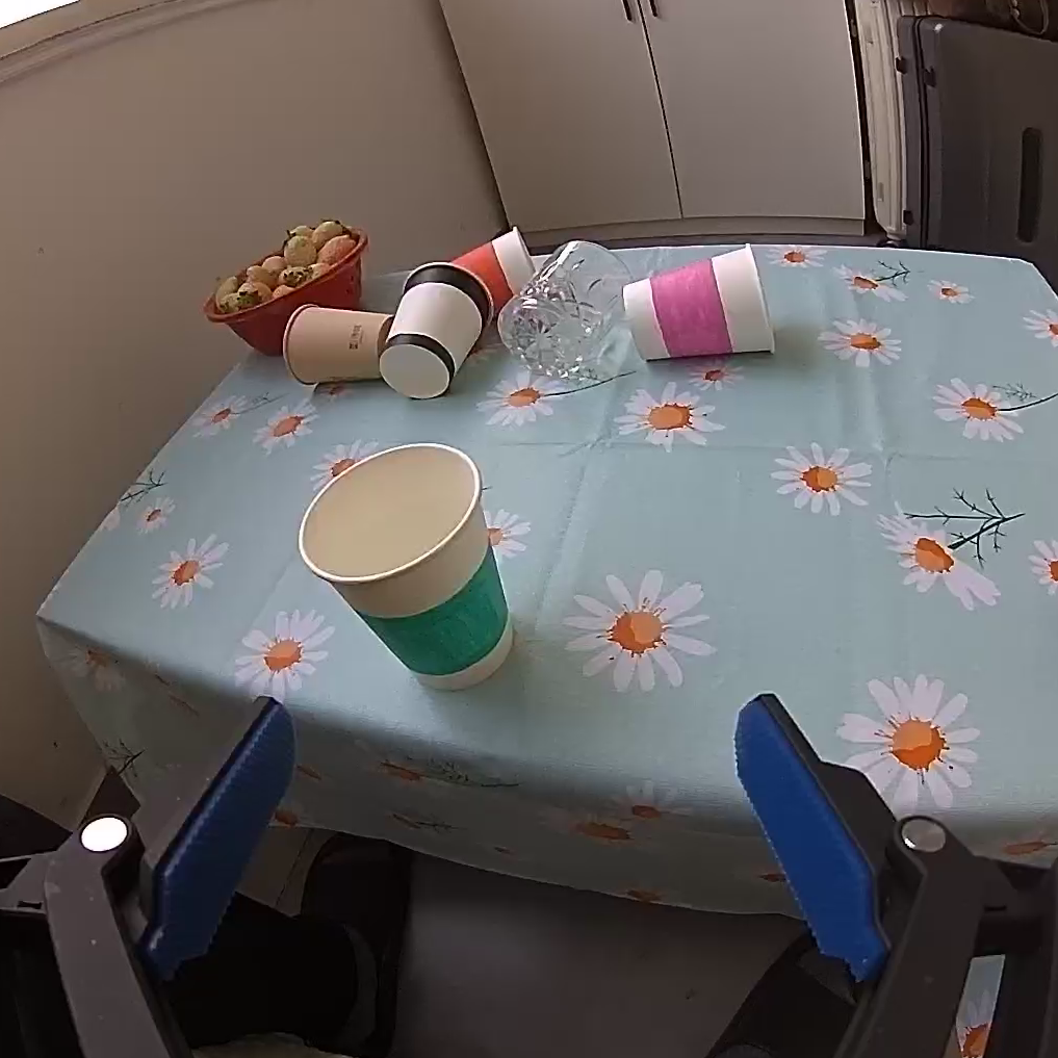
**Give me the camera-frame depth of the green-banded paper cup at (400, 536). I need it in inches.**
10.6 in

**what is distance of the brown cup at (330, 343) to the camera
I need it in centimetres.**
47.6 cm

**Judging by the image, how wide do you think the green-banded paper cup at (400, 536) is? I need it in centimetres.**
6.1 cm

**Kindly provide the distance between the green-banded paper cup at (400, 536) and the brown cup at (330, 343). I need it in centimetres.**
27.4 cm

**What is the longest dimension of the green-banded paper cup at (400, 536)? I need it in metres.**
0.101 m

